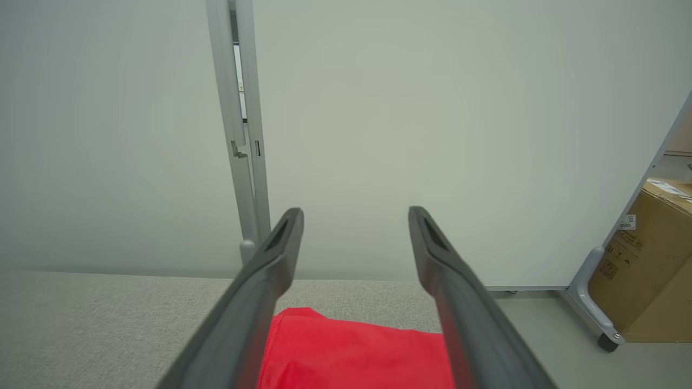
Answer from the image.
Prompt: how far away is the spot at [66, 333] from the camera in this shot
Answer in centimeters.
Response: 27.5 cm

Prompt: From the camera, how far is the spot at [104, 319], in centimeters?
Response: 29.9 cm

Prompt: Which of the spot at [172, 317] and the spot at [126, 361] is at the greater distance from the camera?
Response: The spot at [172, 317]

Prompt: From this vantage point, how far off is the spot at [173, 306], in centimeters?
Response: 33.0 cm

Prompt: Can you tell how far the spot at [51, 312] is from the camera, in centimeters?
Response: 29.6 cm

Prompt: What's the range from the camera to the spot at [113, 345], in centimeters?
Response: 27.3 cm

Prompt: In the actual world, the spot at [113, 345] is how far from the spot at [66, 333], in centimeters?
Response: 6.0 cm

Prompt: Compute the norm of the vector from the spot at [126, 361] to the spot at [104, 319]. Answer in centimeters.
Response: 7.3 cm

